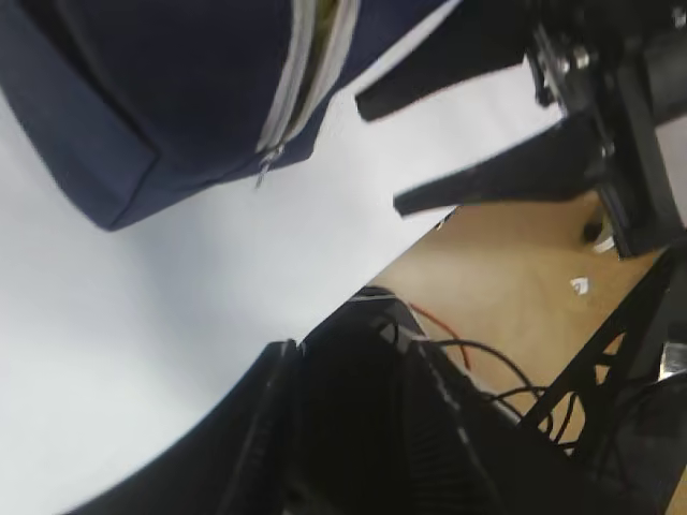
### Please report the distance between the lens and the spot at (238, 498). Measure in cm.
6.3 centimetres

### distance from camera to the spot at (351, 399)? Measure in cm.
78.0 centimetres

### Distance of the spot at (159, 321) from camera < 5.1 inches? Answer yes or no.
no

